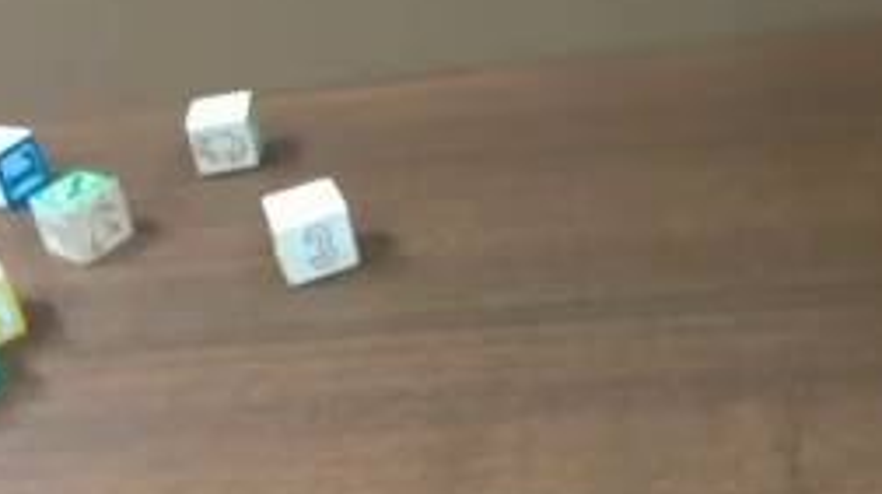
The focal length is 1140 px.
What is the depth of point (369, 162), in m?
0.562
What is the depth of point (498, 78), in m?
0.631
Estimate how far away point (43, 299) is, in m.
0.492
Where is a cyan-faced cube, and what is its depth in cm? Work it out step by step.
Position in the image: (82, 218)
Endpoints: (39, 230), (125, 202)
Span in the image = sqrt((125 - 39)^2 + (230 - 202)^2) = 90 px
Real span: about 4.0 cm
Distance = focal length * real span / span in the image = 1140 * 4.0 / 90 = 50.7 cm
